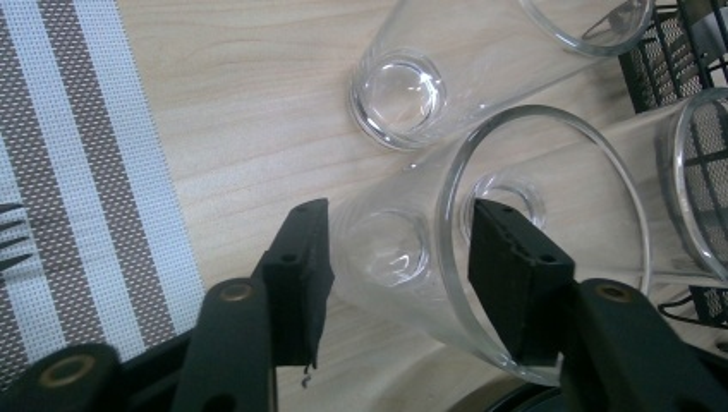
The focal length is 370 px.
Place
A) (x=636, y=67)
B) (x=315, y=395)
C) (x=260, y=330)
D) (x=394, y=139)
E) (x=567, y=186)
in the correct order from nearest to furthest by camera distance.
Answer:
(x=260, y=330) → (x=567, y=186) → (x=315, y=395) → (x=394, y=139) → (x=636, y=67)

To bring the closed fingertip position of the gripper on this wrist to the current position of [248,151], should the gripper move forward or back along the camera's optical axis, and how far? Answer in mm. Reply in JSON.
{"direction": "forward", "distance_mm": 54}

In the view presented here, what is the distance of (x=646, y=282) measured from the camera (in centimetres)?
9.4

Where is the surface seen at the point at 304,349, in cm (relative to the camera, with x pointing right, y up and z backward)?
(-1.2, -3.0, -7.7)

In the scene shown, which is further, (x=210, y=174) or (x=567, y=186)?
(x=210, y=174)

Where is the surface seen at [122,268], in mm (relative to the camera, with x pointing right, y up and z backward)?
(-94, -24, -144)

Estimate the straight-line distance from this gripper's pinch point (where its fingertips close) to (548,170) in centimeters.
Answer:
4.8

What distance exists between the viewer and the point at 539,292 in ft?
0.231

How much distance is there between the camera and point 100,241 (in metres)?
0.142

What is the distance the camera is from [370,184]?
188 millimetres

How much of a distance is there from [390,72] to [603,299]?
0.153 metres

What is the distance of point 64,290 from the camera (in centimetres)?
13.6

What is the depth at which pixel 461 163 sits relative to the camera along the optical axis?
76 mm

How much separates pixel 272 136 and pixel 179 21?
6.4 cm

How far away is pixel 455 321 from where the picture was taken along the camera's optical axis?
74mm

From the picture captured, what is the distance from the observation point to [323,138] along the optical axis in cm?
18.1

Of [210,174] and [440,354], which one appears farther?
[440,354]

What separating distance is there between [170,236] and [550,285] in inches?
5.52

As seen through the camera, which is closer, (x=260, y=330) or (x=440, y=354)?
(x=260, y=330)

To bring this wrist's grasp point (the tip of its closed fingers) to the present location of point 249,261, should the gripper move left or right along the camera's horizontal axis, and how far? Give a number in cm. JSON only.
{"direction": "left", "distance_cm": 5.9}

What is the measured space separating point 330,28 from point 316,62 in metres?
0.021

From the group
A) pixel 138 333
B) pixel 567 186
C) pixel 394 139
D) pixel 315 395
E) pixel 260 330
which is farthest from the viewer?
pixel 394 139

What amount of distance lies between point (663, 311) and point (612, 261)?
217mm

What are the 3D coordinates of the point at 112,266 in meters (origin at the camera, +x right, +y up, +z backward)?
(-0.097, -0.024, -0.143)

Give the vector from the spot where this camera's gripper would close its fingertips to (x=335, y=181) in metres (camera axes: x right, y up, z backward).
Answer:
(-0.024, 0.019, -0.067)

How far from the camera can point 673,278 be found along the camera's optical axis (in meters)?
0.121

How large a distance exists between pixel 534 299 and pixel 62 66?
0.601 ft
